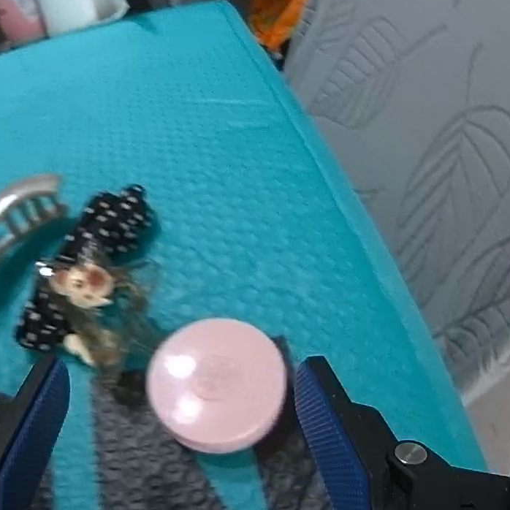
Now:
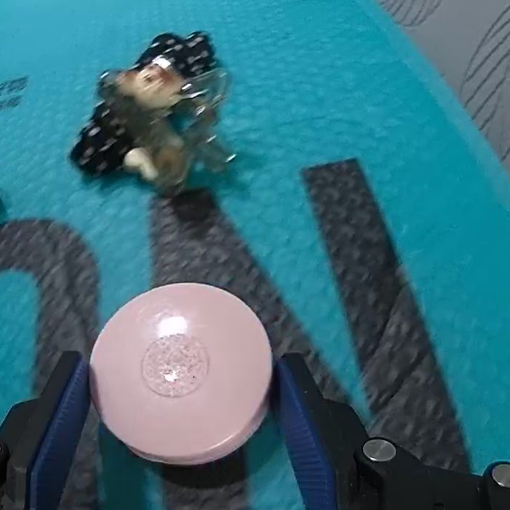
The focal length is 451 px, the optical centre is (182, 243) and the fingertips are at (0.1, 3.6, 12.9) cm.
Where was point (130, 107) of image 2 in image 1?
[65, 303]
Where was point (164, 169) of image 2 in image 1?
[101, 362]
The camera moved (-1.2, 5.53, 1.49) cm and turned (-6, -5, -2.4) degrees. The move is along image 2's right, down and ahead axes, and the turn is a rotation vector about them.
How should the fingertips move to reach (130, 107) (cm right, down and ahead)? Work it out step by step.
Match in image 1: (65, 303)
Lens distortion: small
Corrected for the turn = (65, 303) rotated by (6, 5, 2.4) degrees = (106, 251)
Disparity in y = 251 - 107 = 144 px
Pixels from centre = 251 - 243 = 8 px
Depth = (focal length * move down - pixels from centre * move ahead) / disparity = (451 * 5.53 - 8 * 1.49) / 144 = (2494.03 - 11.92) / 144 = 2482.11 / 144 = 17.2 cm
Right of the camera ≈ -2.0 cm
Down from the camera ≈ -5.4 cm
From the fingertips = (right, down, depth) - fingertips = (-2.0, -5.4, 17.2) - (0.1, 3.6, 12.9) = (-2.1, -9.0, 4.3) cm
Between the fingers? no
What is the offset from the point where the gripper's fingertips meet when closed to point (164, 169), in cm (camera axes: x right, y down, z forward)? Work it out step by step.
Match in image 1: (101, 362)
Lens distortion: small
Corrected for the turn = (101, 362) rotated by (6, 5, 2.4) degrees = (139, 309)
Disparity in y = 309 - 169 = 140 px
Pixels from centre = 309 - 243 = 66 px
Depth = (focal length * move down - pixels from centre * move ahead) / disparity = (451 * 5.53 - 66 * 1.49) / 140 = (2494.03 - 98.34) / 140 = 2395.69 / 140 = 17.1 cm
Right of the camera = (x - centre x) * depth / focal length = (164 - 182) * 17.1 / 451 = -0.7 cm
Down from the camera = (y - centre y) * depth / focal length = (169 - 243) * 17.1 / 451 = -2.8 cm
From the fingertips = (right, down, depth) - fingertips = (-0.7, -2.8, 17.1) - (0.1, 3.6, 12.9) = (-0.8, -6.4, 4.2) cm
Between the fingers? no
